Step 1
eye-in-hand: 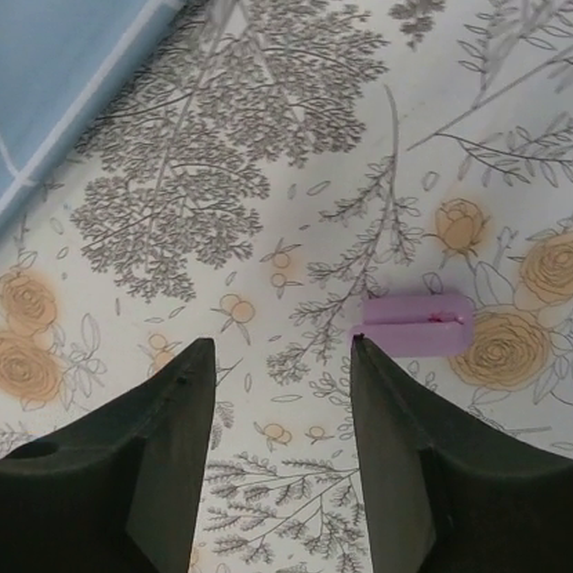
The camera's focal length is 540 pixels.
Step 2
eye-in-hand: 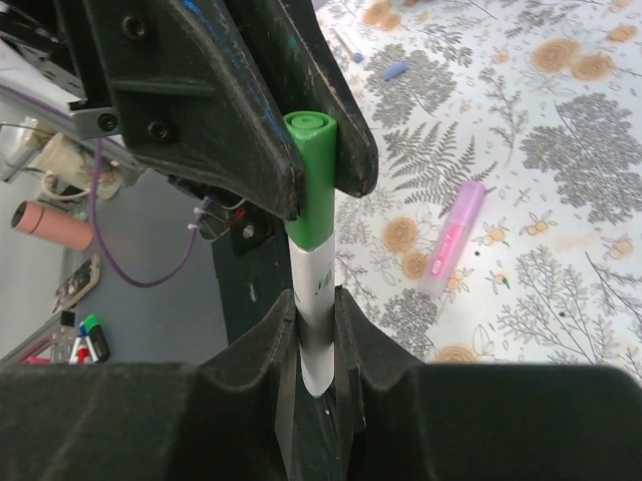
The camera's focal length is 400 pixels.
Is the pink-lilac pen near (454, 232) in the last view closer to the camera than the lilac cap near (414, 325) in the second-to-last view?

No

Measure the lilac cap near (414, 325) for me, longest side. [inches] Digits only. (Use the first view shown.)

1.7

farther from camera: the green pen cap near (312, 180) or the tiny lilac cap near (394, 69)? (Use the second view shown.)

tiny lilac cap

